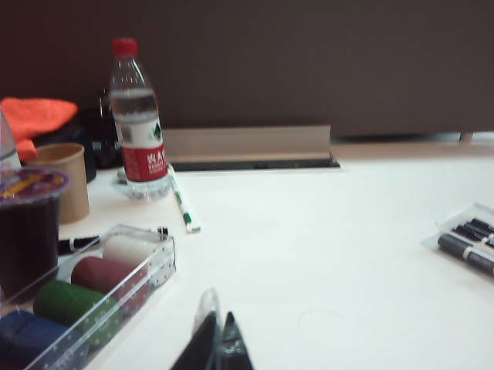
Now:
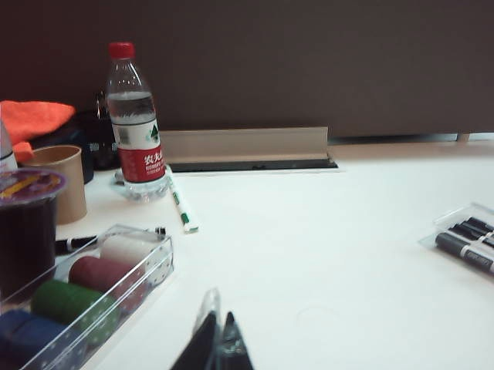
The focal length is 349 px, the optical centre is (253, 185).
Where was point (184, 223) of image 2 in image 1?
[186, 223]
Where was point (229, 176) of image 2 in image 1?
[231, 175]
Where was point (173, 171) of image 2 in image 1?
[175, 170]
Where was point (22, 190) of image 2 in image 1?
[25, 188]
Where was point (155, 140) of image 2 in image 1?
[158, 139]
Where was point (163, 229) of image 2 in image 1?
[165, 229]
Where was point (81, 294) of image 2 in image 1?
[83, 295]
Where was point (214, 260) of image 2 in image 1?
[216, 261]
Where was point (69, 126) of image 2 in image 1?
[71, 124]
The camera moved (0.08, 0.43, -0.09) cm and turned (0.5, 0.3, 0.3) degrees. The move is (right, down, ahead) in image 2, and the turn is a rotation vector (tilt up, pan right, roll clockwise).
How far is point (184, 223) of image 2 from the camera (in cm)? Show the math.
Match in image 1: (186, 223)
Lens distortion: small
Without the rotation = (186, 223) rotated by (-0.5, -0.3, -0.3) degrees = (184, 226)
Parallax in y = 226 - 223 = 3 px, too small to triangulate
Depth ≈ 47.1 cm
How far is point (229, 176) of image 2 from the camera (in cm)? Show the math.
Match in image 1: (231, 175)
Lens distortion: small
Without the rotation = (231, 175) rotated by (-0.5, -0.3, -0.3) degrees = (229, 178)
Parallax in y = 178 - 176 = 2 px, too small to triangulate
Depth ≈ 62.5 cm
